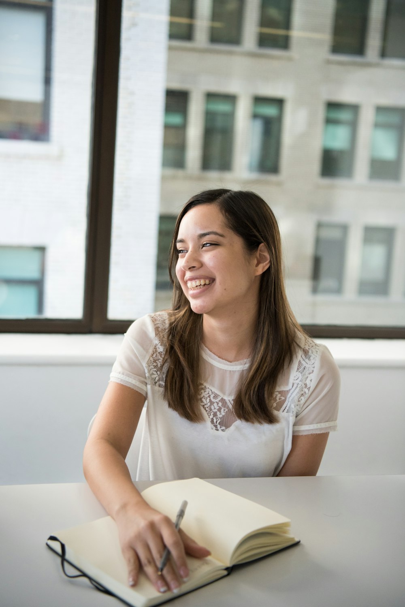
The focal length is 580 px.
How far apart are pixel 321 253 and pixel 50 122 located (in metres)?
1.50

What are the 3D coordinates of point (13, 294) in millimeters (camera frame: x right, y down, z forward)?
(-885, -41, 2713)

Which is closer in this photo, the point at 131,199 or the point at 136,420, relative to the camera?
the point at 136,420

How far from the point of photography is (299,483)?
1272mm

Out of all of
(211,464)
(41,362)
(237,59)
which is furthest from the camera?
(237,59)

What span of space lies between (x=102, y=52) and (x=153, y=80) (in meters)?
0.26

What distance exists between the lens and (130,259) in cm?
282

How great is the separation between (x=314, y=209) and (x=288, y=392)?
1.74m

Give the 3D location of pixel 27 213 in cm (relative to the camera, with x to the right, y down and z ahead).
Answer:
(-81, -41, 267)

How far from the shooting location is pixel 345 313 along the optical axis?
3096mm

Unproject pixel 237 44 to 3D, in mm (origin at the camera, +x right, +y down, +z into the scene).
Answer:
(169, -1250, 2797)

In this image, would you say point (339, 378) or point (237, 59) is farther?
point (237, 59)

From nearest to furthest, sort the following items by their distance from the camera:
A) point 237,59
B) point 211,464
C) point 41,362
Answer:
point 211,464 < point 41,362 < point 237,59

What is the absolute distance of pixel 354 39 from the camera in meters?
2.93

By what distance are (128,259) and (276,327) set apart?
140cm

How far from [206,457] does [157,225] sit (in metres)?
1.62

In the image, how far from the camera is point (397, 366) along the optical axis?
2.71 m

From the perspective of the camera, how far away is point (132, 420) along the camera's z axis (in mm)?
1435

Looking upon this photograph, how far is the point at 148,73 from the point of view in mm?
2709

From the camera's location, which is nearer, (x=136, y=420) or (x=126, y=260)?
(x=136, y=420)

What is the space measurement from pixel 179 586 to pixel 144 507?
181 mm

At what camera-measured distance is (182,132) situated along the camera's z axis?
2.82 meters

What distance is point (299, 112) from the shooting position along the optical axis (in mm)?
2936
